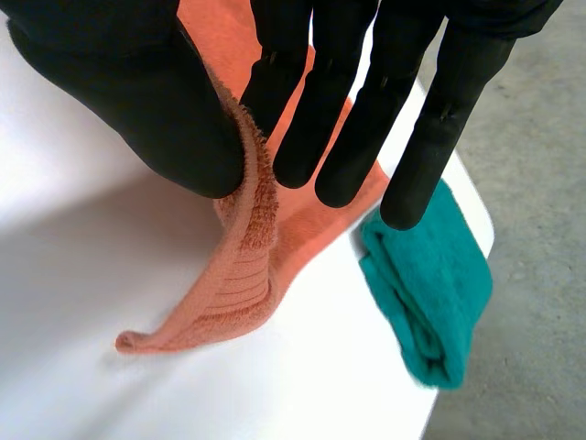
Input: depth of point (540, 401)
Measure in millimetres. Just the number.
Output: 778
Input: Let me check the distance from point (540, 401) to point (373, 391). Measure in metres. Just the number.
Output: 0.69
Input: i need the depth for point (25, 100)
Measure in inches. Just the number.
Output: 8
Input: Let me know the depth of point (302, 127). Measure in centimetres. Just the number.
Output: 13
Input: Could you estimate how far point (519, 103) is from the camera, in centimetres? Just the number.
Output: 59
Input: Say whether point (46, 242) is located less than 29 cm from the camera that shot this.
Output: yes
